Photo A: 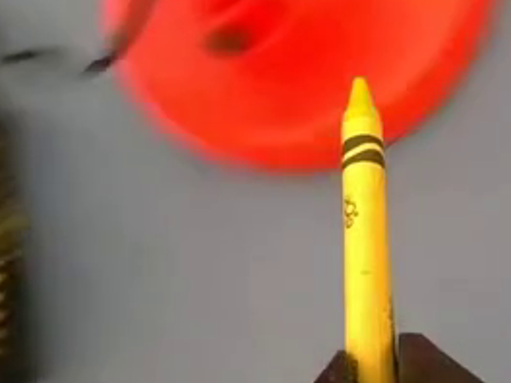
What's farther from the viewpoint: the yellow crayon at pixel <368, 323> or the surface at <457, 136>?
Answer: The surface at <457, 136>
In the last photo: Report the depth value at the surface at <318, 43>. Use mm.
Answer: 218 millimetres
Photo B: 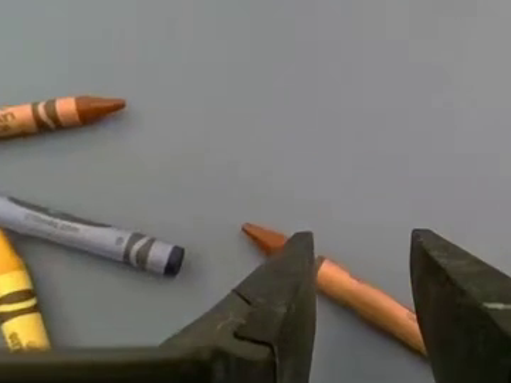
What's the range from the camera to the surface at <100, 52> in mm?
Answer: 158 millimetres
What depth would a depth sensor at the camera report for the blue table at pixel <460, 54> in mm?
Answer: 168 millimetres
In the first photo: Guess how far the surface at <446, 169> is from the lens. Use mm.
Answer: 218 millimetres
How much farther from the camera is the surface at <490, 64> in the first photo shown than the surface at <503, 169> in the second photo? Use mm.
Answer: 73 millimetres
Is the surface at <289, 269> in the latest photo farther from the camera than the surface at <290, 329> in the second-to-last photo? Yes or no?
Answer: No
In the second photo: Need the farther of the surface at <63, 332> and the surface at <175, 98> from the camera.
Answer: The surface at <175, 98>
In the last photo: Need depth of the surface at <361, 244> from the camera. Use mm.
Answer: 136 millimetres
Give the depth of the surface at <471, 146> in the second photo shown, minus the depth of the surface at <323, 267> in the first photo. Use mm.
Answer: -74 millimetres
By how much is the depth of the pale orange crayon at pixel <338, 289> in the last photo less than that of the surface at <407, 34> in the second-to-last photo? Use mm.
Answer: 82 millimetres
